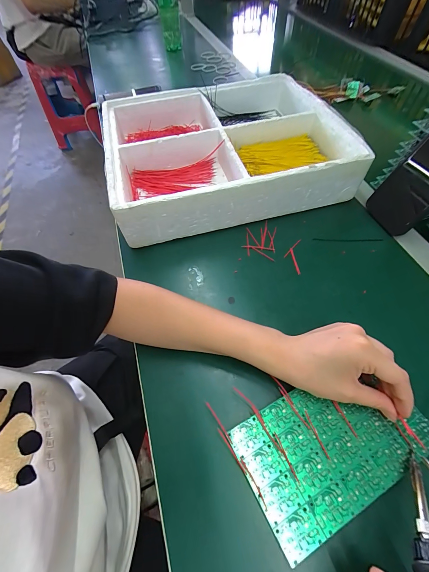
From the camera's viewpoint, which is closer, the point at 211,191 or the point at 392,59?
the point at 211,191

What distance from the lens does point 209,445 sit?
0.26 metres

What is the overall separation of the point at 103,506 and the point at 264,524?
16.0cm

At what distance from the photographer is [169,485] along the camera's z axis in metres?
0.24

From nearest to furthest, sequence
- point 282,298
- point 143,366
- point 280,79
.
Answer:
point 143,366, point 282,298, point 280,79

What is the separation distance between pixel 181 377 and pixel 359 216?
365mm

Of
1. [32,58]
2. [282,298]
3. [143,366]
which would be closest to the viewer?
[143,366]

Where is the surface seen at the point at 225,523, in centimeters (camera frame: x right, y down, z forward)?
(1.0, 21.1, 22.8)

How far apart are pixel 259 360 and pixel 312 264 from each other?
179 millimetres

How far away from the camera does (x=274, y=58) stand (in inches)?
50.15

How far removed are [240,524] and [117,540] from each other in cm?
18.4

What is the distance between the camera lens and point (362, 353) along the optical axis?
0.21m

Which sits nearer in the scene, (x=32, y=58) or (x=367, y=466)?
(x=367, y=466)

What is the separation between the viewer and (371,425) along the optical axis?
244 millimetres

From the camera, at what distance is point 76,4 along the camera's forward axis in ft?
4.38

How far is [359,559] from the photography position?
20.6 centimetres

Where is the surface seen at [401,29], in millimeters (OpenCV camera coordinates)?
(563, -772, 772)

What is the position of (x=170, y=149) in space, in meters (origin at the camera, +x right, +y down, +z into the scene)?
(-0.075, -0.232, 0.436)

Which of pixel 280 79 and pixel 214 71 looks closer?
pixel 280 79

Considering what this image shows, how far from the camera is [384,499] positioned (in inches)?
8.91

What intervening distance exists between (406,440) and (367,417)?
0.114ft

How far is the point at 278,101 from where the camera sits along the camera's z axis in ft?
1.77

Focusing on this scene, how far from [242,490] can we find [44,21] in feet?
7.59
